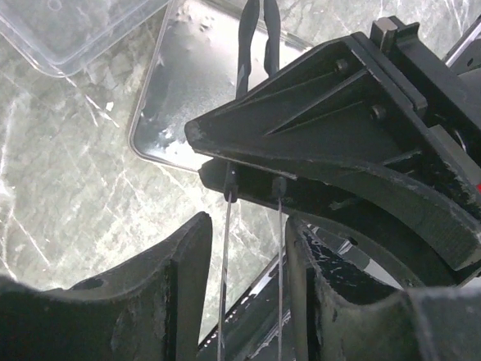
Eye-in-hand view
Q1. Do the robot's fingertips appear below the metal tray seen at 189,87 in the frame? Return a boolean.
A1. True

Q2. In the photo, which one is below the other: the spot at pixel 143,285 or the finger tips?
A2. The spot at pixel 143,285

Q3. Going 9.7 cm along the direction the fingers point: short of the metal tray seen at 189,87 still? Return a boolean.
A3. True

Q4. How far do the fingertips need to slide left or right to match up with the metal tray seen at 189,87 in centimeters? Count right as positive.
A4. -7.3

